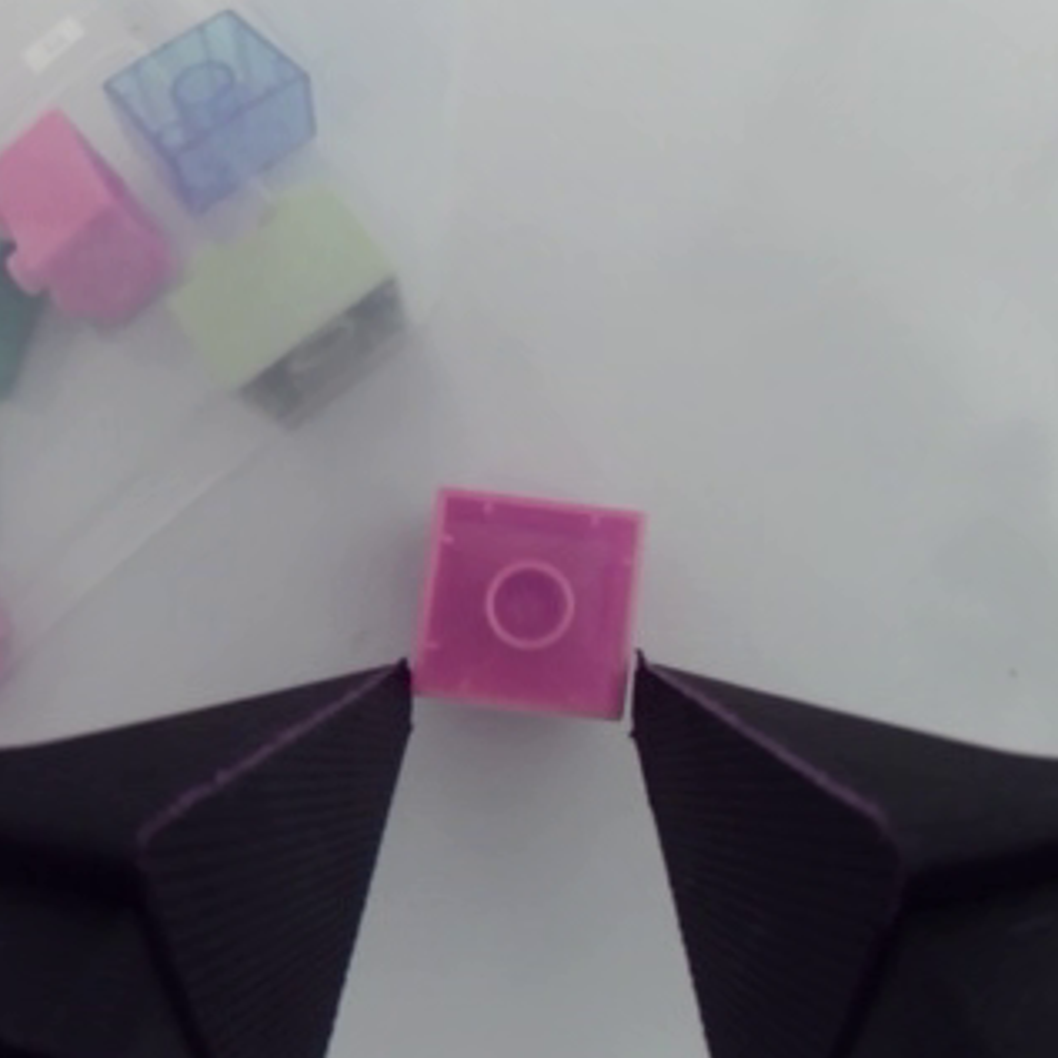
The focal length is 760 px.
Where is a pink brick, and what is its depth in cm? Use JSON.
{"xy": [78, 211], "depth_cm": 11.2}
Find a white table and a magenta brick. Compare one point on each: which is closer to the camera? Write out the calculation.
White table: pixel (986, 338), depth ≈ 14.0 cm
Magenta brick: pixel (542, 609), depth ≈ 11.1 cm
Depths: 11.1 < 14.0
Answer: magenta brick
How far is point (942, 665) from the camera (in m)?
0.129
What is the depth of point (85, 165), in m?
0.111
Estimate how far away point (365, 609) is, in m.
0.131
